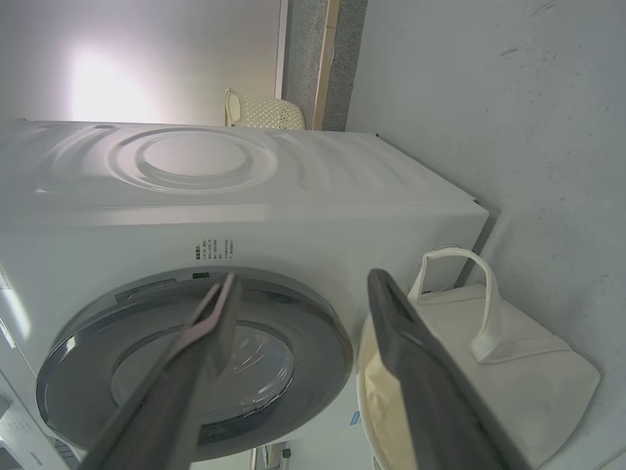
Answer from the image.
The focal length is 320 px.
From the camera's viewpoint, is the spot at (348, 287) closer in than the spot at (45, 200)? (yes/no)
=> no
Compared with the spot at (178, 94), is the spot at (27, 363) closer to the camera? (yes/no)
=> yes
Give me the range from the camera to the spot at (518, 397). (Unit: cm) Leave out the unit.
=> 35.8
